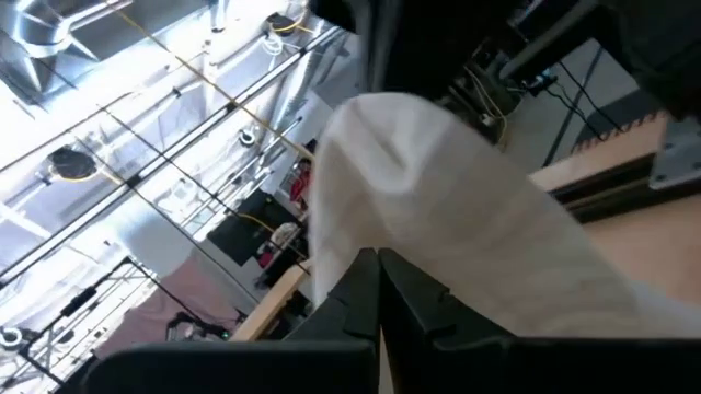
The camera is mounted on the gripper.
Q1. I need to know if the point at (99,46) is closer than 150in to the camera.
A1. Yep.

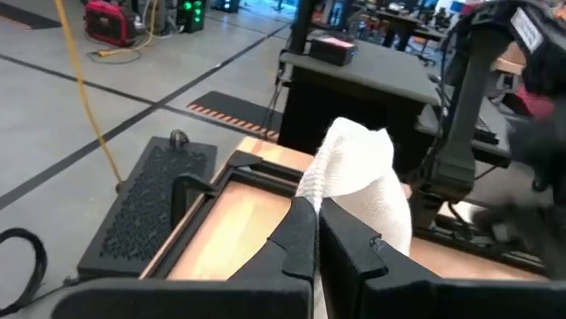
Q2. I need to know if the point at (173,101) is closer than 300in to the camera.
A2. Yep.

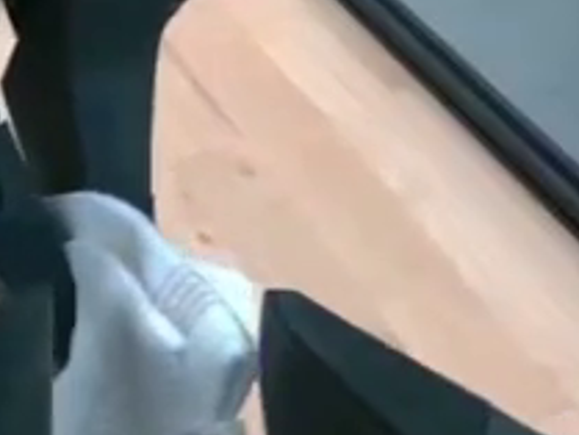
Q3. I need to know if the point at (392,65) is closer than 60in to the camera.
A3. Yep.

